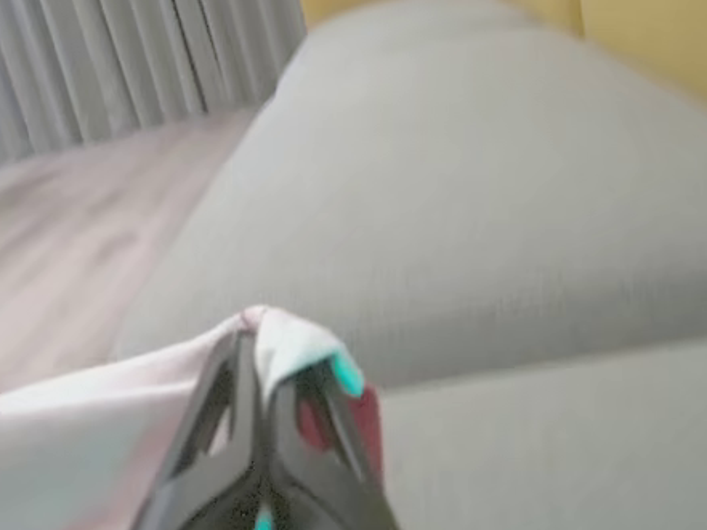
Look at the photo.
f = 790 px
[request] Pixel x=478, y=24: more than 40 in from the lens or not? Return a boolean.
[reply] True
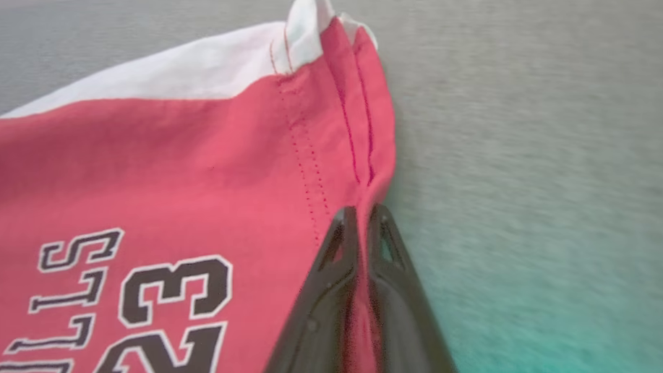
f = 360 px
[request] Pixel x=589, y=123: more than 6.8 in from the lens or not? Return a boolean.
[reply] False
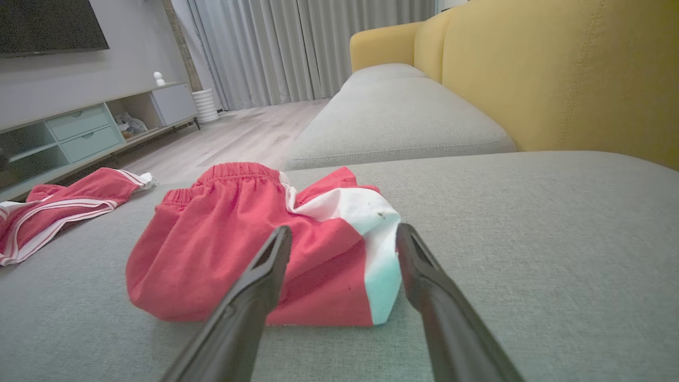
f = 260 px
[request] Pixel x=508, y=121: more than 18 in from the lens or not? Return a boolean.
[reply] True
